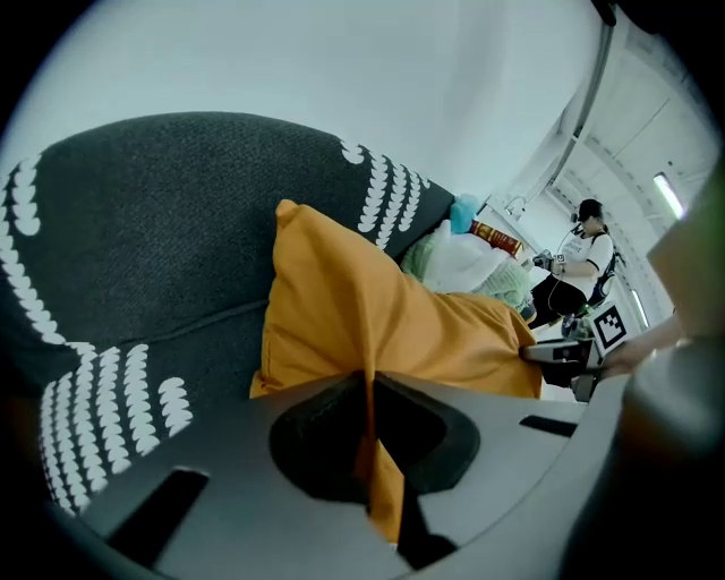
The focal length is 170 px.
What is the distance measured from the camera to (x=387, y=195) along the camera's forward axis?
13.06 inches

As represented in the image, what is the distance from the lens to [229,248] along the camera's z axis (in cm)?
20.1

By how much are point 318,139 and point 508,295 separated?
63.9 cm

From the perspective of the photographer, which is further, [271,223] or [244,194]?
[271,223]

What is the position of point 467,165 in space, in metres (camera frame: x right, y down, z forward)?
(0.400, -0.483, 0.520)

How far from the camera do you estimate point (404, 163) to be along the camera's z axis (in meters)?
0.375

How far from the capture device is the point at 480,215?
101.7 centimetres

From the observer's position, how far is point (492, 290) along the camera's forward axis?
0.454 meters

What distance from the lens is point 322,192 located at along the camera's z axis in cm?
24.3

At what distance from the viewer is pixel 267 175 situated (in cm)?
18.0

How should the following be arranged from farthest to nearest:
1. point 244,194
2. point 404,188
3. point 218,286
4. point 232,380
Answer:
point 404,188 > point 232,380 > point 218,286 > point 244,194

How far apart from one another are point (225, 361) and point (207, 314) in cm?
9.1

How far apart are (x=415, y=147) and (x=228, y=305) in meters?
0.540

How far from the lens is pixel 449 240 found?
505mm

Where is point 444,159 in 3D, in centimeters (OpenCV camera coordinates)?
(25.3, -41.4, 43.4)

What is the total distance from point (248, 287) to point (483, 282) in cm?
58.2

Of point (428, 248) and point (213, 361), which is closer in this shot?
point (213, 361)
